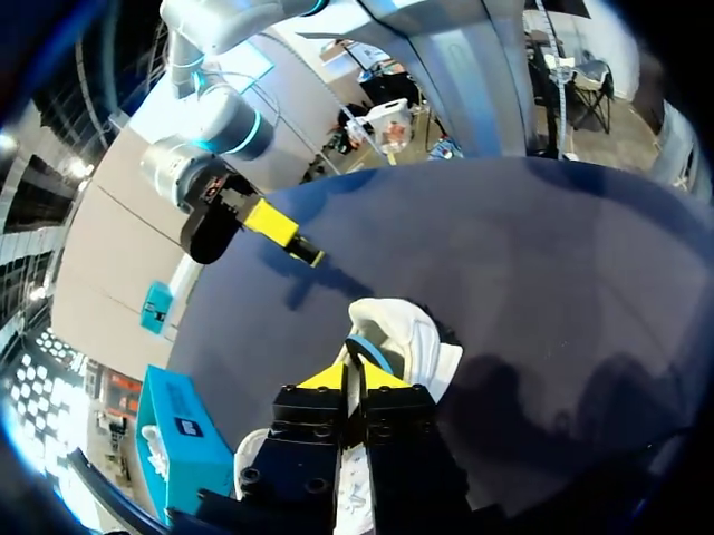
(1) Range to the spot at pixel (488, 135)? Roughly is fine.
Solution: 50 centimeters
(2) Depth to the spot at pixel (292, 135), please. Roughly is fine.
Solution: 206 centimeters
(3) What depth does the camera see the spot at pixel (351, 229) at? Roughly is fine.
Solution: 40 centimeters
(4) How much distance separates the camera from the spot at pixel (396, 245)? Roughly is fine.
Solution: 33 centimeters
